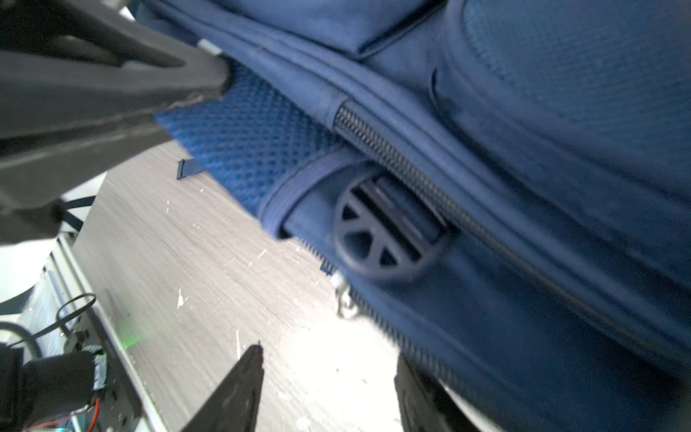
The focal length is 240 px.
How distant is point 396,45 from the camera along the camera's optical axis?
7.9 centimetres

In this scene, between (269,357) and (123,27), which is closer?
(123,27)

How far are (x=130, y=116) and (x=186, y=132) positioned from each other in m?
0.018

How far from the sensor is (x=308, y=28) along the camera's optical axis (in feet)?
0.280

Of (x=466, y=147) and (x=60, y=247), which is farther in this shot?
(x=60, y=247)

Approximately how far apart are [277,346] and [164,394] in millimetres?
163

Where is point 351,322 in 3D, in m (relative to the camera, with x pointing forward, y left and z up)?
(0.192, -0.015, -0.078)

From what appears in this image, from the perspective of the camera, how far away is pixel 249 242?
0.842 ft

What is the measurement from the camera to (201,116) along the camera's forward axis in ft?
0.289

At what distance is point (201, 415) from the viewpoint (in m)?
0.062

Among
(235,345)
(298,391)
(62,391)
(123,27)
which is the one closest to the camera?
(123,27)

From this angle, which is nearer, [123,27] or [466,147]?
[466,147]

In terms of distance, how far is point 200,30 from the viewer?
10.4 cm

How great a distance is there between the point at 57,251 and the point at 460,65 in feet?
2.266

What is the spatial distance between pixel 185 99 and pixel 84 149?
3.4 centimetres

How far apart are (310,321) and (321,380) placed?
0.138ft

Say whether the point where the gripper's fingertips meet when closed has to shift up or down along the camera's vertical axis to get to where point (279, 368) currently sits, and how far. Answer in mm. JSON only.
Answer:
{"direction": "down", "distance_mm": 73}

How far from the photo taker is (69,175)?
0.076 m

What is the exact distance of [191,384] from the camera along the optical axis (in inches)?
9.91

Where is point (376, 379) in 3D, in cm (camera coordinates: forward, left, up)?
(17.6, -3.2, -11.1)

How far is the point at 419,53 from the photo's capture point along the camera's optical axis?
0.076m

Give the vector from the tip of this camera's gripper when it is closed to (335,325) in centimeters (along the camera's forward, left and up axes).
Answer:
(10.3, -0.4, -3.2)

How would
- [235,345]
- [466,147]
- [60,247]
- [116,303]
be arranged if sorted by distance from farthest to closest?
[60,247] → [116,303] → [235,345] → [466,147]

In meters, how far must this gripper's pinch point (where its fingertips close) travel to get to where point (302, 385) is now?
0.133

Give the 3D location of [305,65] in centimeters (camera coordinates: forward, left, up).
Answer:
(8.2, 0.9, 4.8)

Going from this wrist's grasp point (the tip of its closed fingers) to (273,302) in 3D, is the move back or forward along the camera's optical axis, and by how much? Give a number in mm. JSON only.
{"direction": "forward", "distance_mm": 133}

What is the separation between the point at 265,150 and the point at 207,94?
3.6 cm
